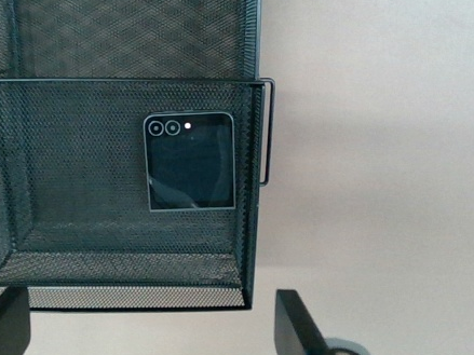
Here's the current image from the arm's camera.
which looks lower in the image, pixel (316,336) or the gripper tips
Pixel (316,336)

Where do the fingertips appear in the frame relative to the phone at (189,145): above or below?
Below

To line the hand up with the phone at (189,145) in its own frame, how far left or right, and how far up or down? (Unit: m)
Right 0.017m, then up 0.041m

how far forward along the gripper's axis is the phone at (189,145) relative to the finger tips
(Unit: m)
0.176m

